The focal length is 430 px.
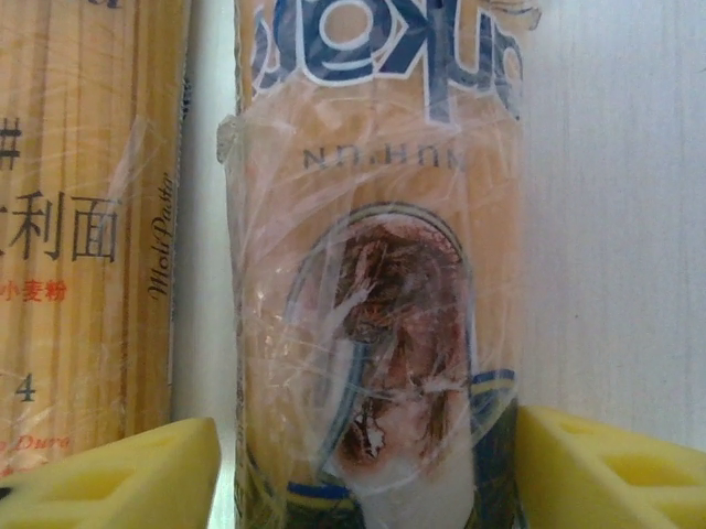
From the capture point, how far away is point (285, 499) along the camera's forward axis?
7.3 cm

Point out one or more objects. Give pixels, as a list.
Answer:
- clear blue-printed bag (375, 332)

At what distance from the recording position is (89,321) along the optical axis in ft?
0.30

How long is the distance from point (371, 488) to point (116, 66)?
104 mm

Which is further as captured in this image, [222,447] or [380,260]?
[222,447]

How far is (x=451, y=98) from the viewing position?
0.07 m

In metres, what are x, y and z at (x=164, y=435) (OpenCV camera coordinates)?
(-0.036, 0.032, 0.081)

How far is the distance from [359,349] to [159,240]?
0.193ft

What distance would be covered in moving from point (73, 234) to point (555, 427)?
0.342 ft

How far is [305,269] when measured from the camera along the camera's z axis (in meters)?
0.07

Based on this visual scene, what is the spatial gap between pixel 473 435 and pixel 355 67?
0.07 meters

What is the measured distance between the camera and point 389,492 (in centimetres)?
7.1

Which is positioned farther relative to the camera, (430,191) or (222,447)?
(222,447)

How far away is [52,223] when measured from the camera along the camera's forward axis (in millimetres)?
90

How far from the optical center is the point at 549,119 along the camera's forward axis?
0.10 m

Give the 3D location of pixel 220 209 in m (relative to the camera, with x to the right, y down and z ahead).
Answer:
(-0.035, -0.014, 0.111)

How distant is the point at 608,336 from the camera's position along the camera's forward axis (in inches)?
3.66
